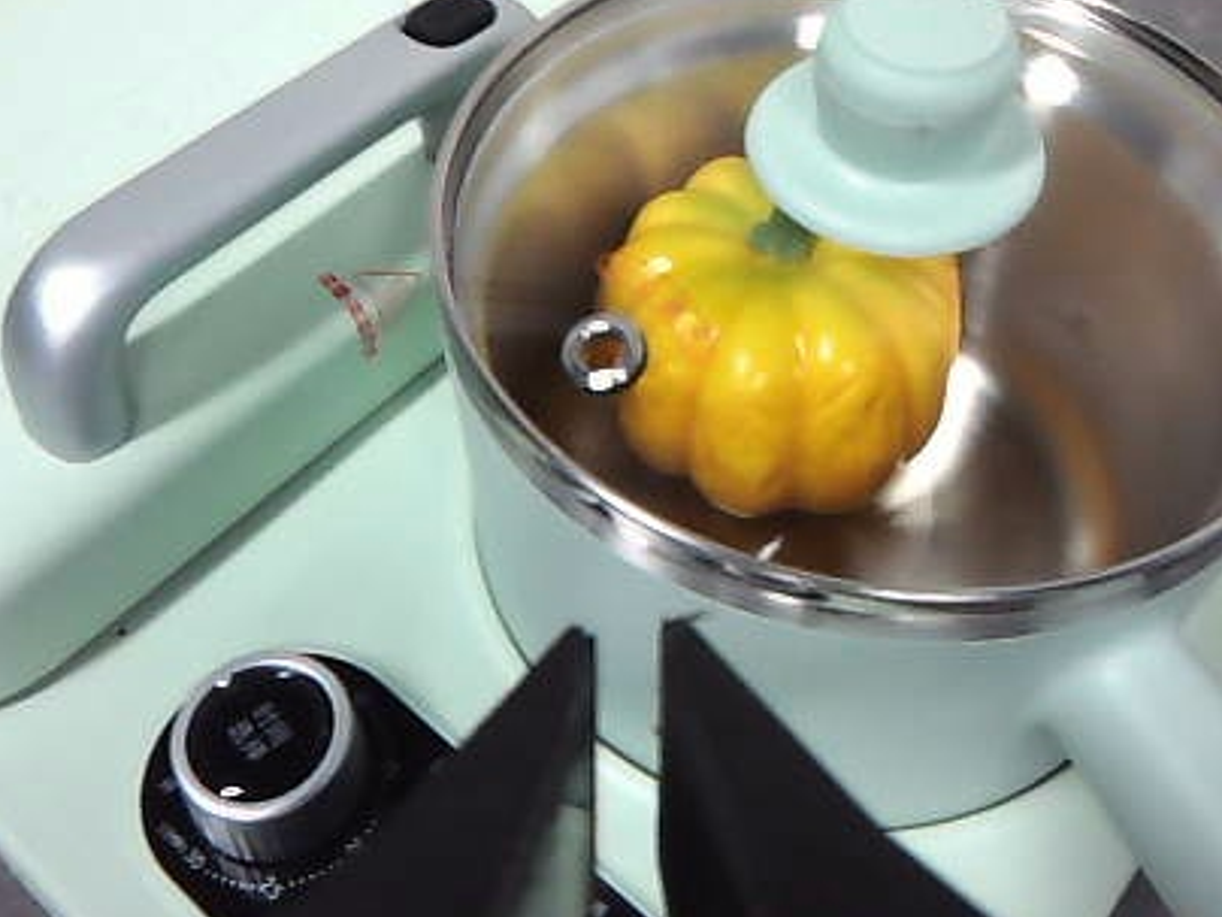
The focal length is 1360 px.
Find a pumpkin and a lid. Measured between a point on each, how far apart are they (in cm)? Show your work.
Pumpkin: at (790, 385), depth ≈ 27.5 cm
Lid: at (1147, 355), depth ≈ 27.7 cm
Gap in the image plane ≈ 7.3 cm
Depth gap = 27.7 - 27.5 = 0.2 cm
Total distance = √(gap in the image plane² + depth gap²) = √(7.3² + 0.2²) = 7.3 cm
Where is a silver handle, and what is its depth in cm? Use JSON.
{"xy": [77, 301], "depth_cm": 25.5}
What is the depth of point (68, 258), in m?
0.256
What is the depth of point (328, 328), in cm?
29.7
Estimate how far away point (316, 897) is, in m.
0.079
